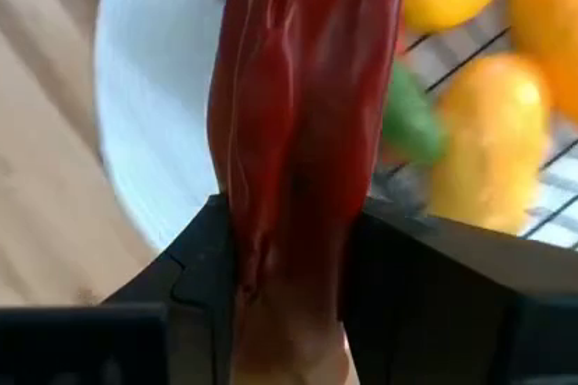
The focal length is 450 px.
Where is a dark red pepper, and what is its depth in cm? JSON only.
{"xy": [312, 14], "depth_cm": 8.0}
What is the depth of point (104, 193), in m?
0.310
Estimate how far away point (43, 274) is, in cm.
30.9
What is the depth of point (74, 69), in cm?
31.3
